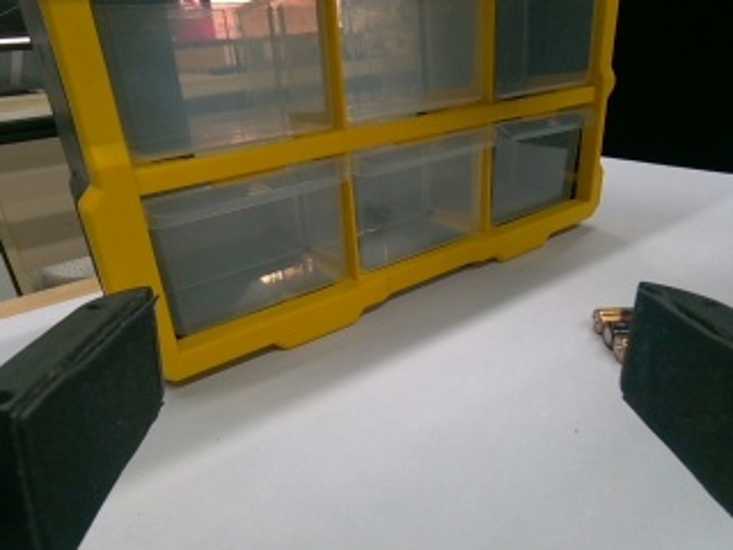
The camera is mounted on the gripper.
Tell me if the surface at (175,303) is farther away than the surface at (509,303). no
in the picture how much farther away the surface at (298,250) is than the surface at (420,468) 8.9 centimeters
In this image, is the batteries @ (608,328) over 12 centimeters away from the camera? yes
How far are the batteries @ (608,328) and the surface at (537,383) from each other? 5.8 centimeters
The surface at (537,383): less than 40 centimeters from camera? yes
